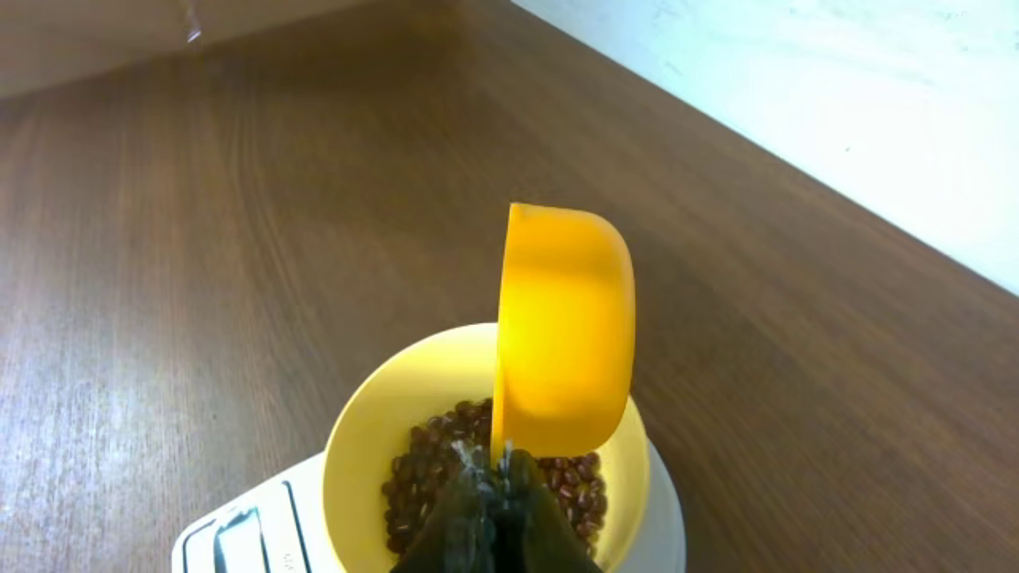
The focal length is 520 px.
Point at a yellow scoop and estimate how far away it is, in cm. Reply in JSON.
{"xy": [564, 373], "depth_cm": 10.8}
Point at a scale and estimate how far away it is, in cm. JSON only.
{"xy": [260, 535], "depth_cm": 23.9}
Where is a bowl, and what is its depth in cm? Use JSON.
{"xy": [440, 373], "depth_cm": 23.6}
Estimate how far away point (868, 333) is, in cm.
30.7
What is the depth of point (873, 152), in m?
0.359
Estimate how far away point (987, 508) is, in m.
0.237
